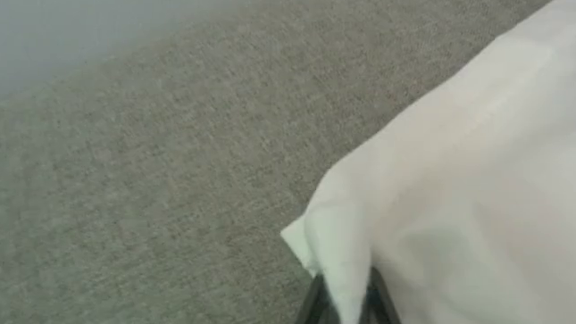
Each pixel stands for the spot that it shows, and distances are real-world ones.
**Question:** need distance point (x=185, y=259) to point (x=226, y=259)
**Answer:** It's about 1.0 cm.

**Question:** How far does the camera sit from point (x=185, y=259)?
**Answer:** Point (x=185, y=259) sits about 11.5 cm away.

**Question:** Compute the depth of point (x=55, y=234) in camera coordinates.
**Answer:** Looks like 12.6 cm.

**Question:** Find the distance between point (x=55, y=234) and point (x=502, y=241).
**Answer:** It's about 11.7 cm.

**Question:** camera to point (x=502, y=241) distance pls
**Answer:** About 10.9 cm.

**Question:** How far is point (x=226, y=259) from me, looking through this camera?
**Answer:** About 11.3 cm.

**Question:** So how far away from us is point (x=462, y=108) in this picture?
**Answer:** It's roughly 13.2 cm from the lens.

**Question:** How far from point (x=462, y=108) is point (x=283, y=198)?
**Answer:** It's about 6.1 cm.

